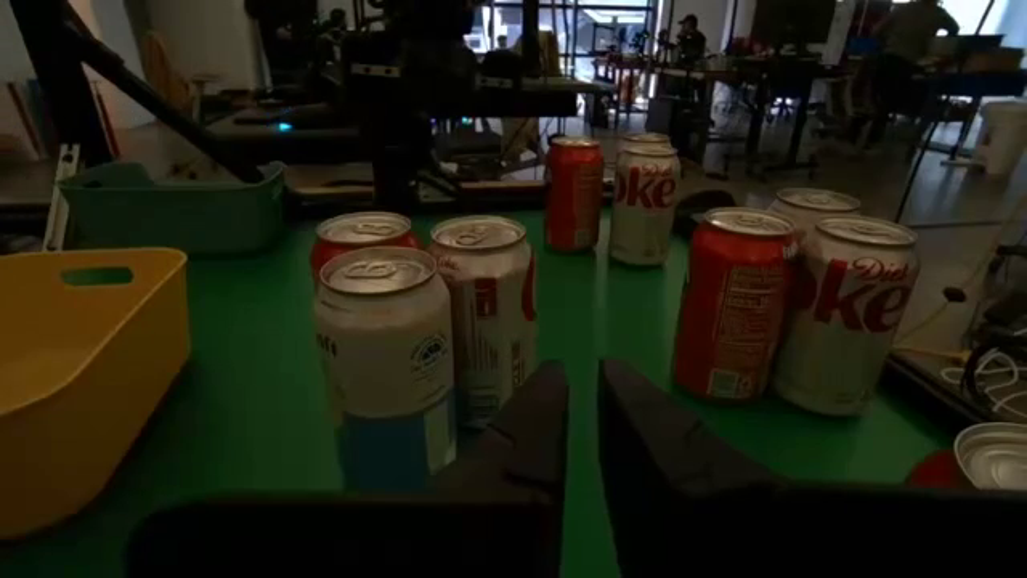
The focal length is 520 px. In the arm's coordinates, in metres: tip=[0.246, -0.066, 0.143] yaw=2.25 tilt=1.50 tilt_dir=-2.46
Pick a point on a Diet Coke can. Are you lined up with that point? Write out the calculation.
Diet Coke can: pixel (860, 265)
Where the gripper would land if it went straight down: below the image
Error right in the image ≈ 0.193 m
Error up in the image ≈ 0.191 m
Image right, in the arm's axes = (cos(yaw), sin(yaw)) = (cos(2.25), sin(2.25)) = (-0.628, 0.778)
Image up, in the arm's axes = (-sin(yaw), cos(yaw)) = (-0.778, -0.628)
Move = error right · image right + error up · image up = 0.193 · (-0.628, 0.778) + 0.191 · (-0.778, -0.628) = (-0.270, 0.030) m
New position = tip + move = (0.246, -0.066) + (-0.270, 0.030) = (-0.024, -0.036) m
Distance to move = √((-0.270)² + 0.030²) = 0.272 m
Lined up (within 0.02 m)? 0.272 ≥ 0.02, so no
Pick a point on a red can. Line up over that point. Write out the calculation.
Red can: pixel (743, 241)
Where the gripper would land if it went straight down: below the image
Error right in the image ≈ 0.127 m
Error up in the image ≈ 0.206 m
Image right, in the arm's axes = (cos(yaw), sin(yaw)) = (cos(2.25), sin(2.25)) = (-0.628, 0.778)
Image up, in the arm's axes = (-sin(yaw), cos(yaw)) = (-0.778, -0.628)
Move = error right · image right + error up · image up = 0.127 · (-0.628, 0.778) + 0.206 · (-0.778, -0.628) = (-0.240, -0.031) m
New position = tip + move = (0.246, -0.066) + (-0.240, -0.031) = (0.006, -0.097) m
Distance to move = √((-0.240)² + (-0.031)²) = 0.242 m
Lined up before moving (within 0.02 m)? 0.242 ≥ 0.02, so no
